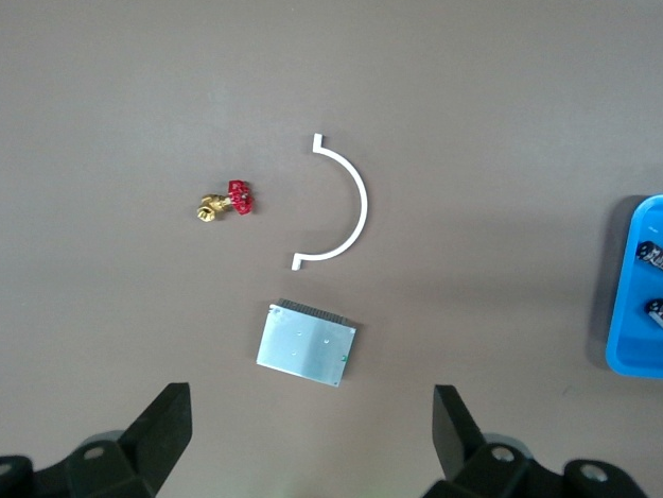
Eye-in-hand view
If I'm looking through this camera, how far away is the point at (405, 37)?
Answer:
55.9 centimetres
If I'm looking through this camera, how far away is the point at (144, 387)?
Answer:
68.6 centimetres
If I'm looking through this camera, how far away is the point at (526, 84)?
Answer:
55.7 centimetres
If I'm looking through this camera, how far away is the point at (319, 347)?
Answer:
60.9 centimetres
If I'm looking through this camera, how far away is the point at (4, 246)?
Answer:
66.1 centimetres
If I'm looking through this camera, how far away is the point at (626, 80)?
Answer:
54.6 centimetres
